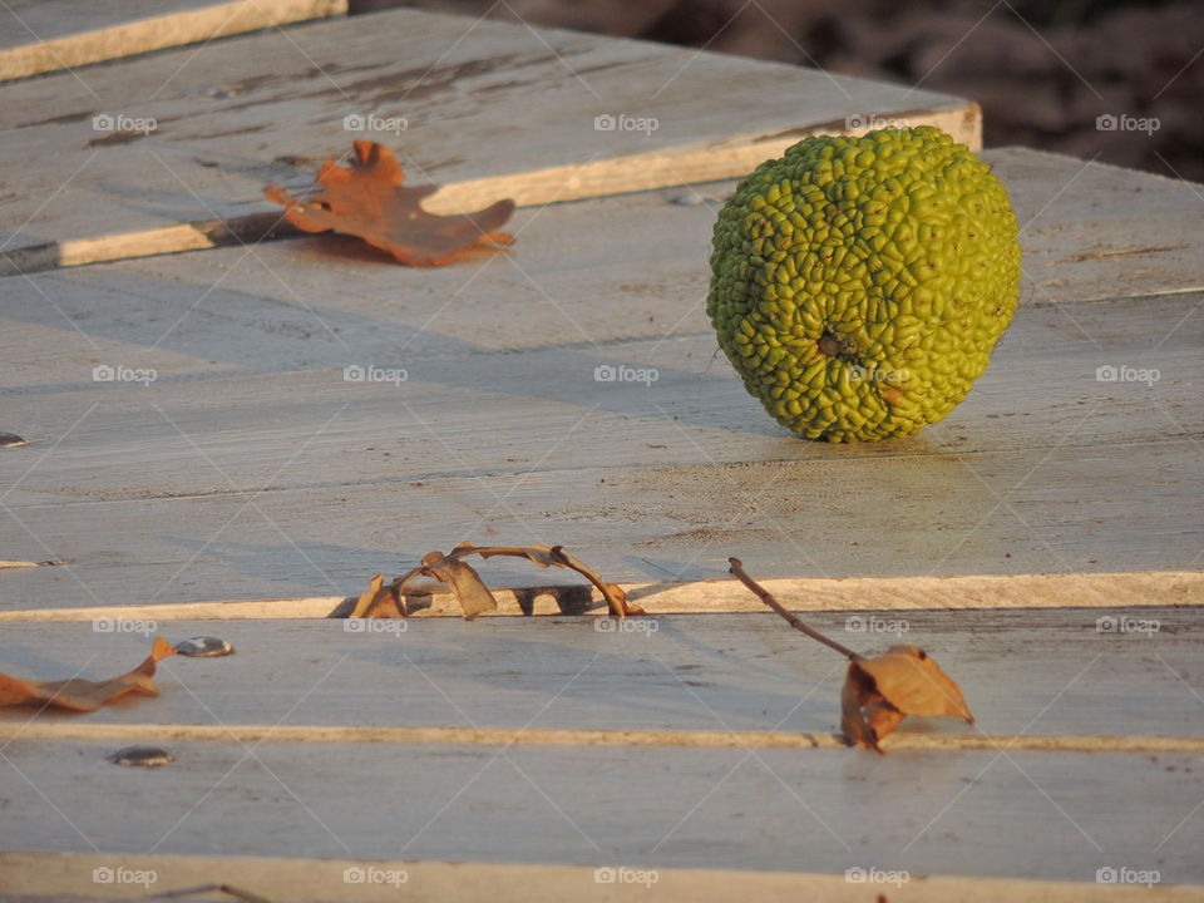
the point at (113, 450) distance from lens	34 inches.
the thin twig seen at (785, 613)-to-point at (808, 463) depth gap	6 inches.
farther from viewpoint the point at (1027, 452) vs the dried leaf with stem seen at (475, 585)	The point at (1027, 452).
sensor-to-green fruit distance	31 inches.
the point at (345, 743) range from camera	25 inches.
